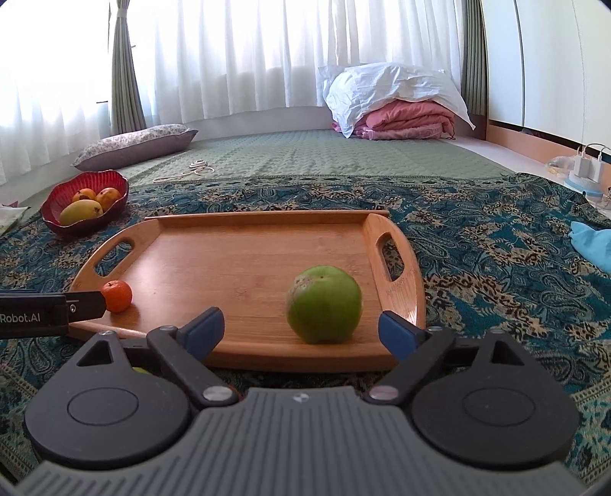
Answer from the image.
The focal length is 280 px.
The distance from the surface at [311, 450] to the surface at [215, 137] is 185 cm.
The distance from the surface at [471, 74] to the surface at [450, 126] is 52 cm.
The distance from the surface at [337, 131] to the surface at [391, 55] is 61 cm.
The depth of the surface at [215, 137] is 166 cm.
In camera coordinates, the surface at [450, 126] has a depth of 121 cm.
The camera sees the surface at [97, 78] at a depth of 122 cm.
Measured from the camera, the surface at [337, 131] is 154 cm away.
